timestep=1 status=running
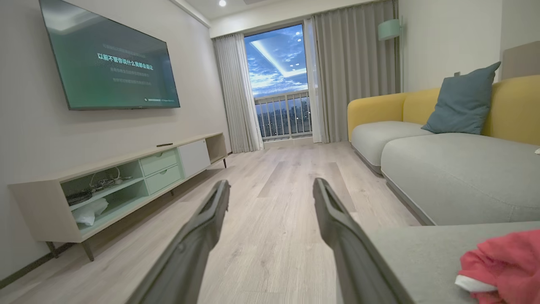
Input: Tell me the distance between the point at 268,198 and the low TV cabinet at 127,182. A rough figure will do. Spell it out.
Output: One hundred centimetres
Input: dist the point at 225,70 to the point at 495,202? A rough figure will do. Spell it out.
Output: Three hundred seventy-nine centimetres
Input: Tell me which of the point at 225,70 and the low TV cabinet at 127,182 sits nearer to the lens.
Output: The low TV cabinet at 127,182
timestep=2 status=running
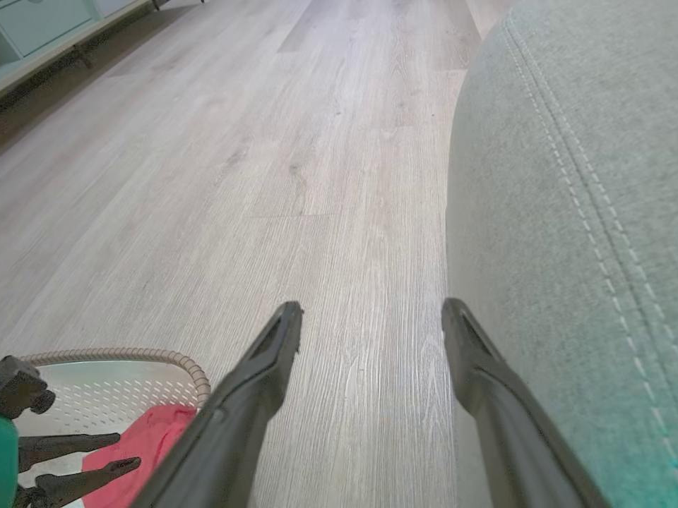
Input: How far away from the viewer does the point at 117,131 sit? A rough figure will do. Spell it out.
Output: One hundred nine centimetres
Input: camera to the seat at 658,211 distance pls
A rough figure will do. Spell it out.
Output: Ten centimetres
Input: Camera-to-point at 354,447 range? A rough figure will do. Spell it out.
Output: Thirty-nine centimetres
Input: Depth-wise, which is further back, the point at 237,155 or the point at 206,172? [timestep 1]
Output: The point at 237,155
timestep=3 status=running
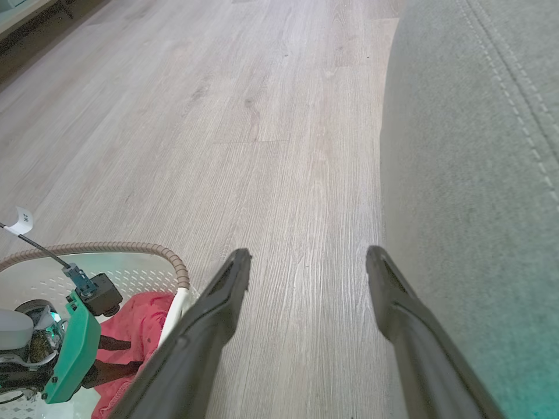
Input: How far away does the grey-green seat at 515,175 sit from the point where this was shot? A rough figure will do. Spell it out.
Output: Ten centimetres
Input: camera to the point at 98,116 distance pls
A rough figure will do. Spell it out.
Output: Eighty-seven centimetres
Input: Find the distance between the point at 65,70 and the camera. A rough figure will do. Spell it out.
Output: One hundred twelve centimetres
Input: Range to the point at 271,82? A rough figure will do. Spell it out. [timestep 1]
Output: Three hundred ninety-three centimetres
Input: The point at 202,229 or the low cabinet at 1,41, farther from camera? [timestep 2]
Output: The low cabinet at 1,41
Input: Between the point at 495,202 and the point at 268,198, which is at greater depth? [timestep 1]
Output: The point at 268,198
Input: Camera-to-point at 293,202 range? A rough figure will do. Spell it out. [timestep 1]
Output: One hundred fifty-three centimetres
